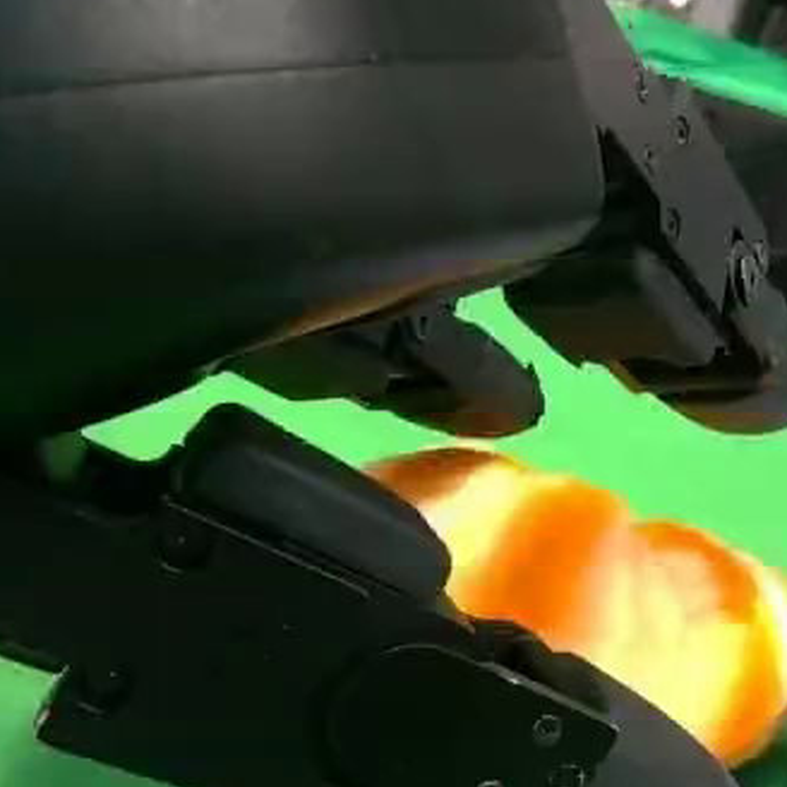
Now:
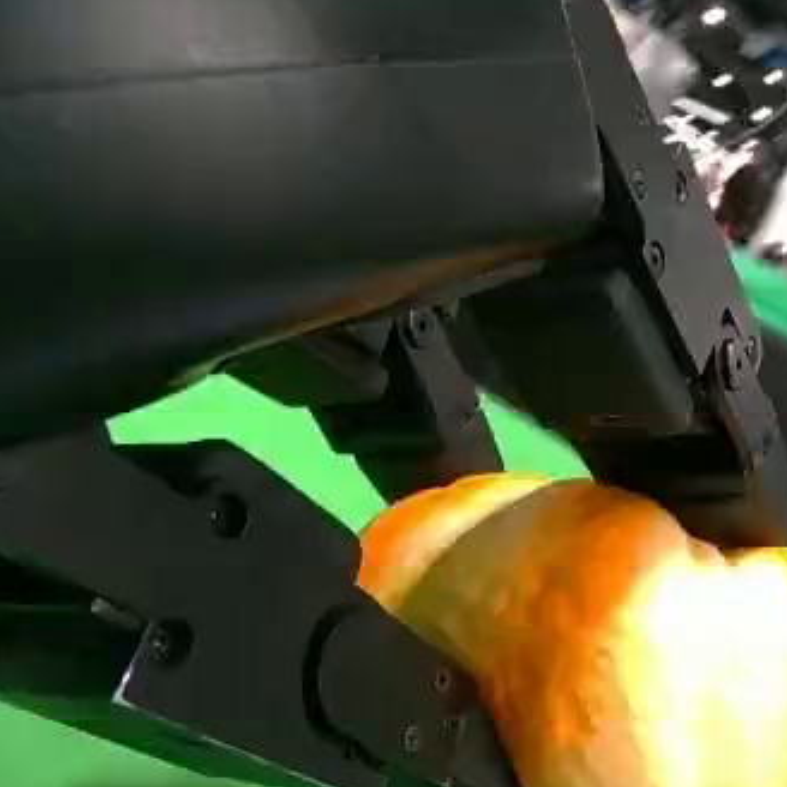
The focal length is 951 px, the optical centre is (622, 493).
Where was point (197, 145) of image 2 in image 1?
on the gripper
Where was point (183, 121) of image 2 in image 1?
on the gripper
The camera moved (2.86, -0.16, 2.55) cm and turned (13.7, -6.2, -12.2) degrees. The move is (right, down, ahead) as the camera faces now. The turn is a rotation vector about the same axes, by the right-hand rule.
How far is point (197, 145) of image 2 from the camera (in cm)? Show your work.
Match in image 1: it moves with the camera, so can't triangulate
Depth by eye ≈ 5.8 cm
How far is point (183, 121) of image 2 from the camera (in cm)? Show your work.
Match in image 1: it moves with the camera, so can't triangulate
Depth by eye ≈ 5.7 cm
